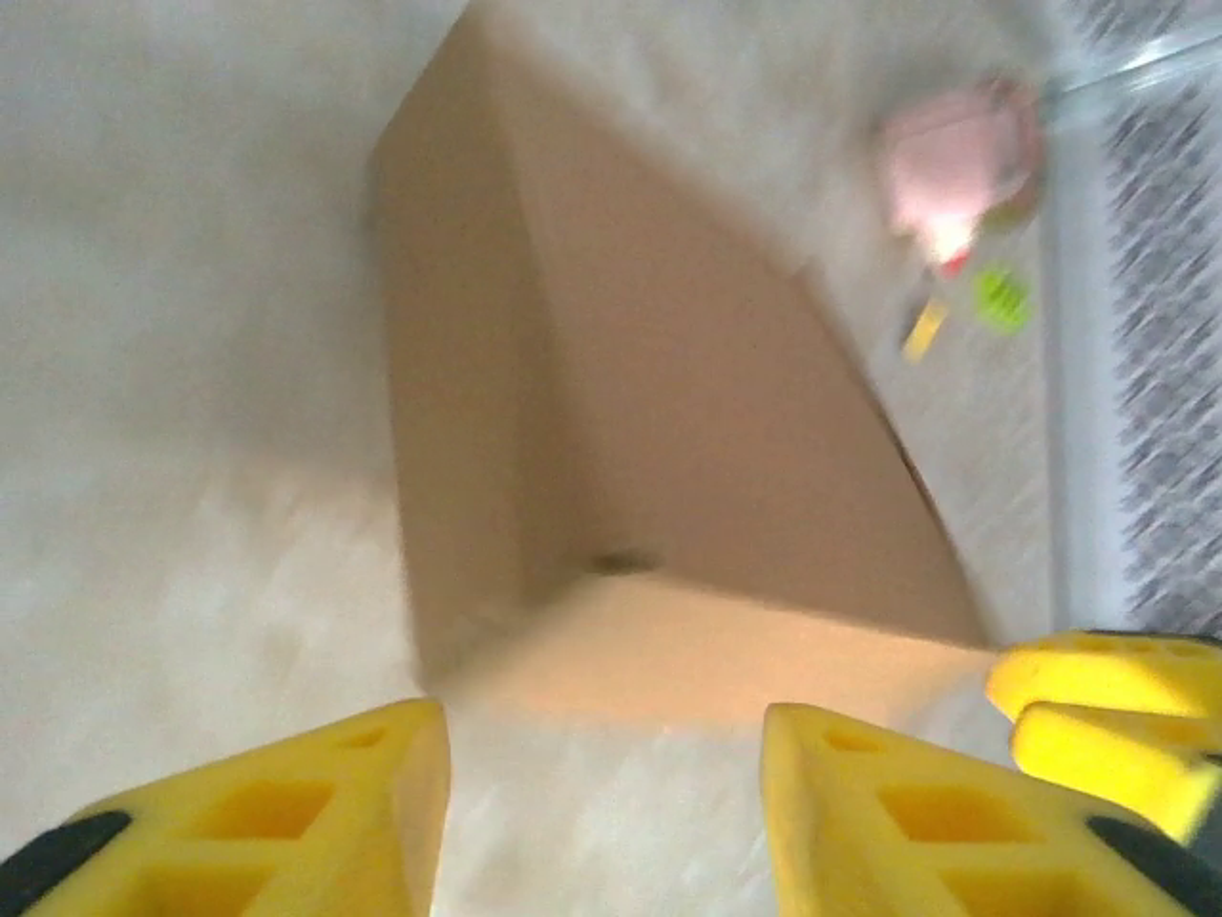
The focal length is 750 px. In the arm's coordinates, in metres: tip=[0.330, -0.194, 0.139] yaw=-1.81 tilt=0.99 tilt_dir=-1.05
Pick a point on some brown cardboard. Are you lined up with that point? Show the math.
Brown cardboard: pixel (575, 377)
Spot straight below the gripper: (224, 663)
Gap right in the image ≈ 0.016 m
Gap up in the image ≈ 0.054 m
Image right, in the arm's axes = (cos(yaw), sin(yaw)) = (cos(-1.81), sin(-1.81)) = (-0.237, -0.972)
Image up, in the arm's axes = (-sin(yaw), cos(yaw)) = (0.972, -0.237)
Move = gap right × image right + gap up × image up = 0.016 × (-0.237, -0.972) + 0.054 × (0.972, -0.237) = (0.049, -0.028) m
New position = tip + move = (0.330, -0.194) + (0.049, -0.028) = (0.379, -0.222) m
Distance to move = √(0.049² + (-0.028)²) = 0.056 m
Lined up (within 0.02 m)? 0.056 ≥ 0.02, so no
